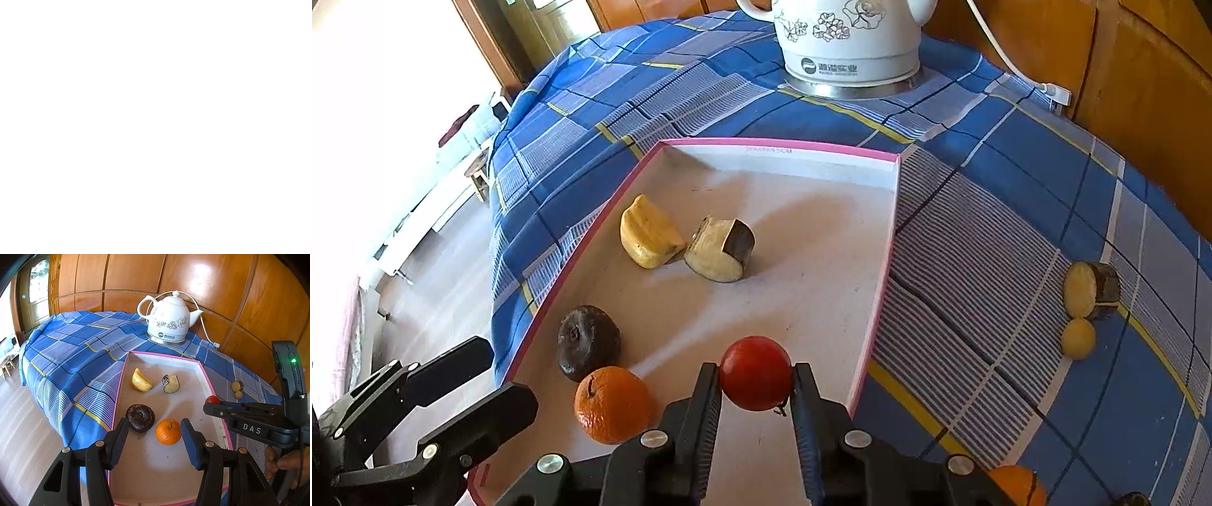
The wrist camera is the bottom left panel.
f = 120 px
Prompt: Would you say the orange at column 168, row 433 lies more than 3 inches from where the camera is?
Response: yes

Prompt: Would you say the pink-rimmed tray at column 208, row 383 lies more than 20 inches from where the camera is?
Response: no

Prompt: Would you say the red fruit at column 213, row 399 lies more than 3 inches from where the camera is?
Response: yes

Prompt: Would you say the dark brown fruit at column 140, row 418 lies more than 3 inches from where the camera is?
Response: yes

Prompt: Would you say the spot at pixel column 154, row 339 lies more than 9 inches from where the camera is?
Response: yes

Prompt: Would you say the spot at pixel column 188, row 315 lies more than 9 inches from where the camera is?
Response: yes

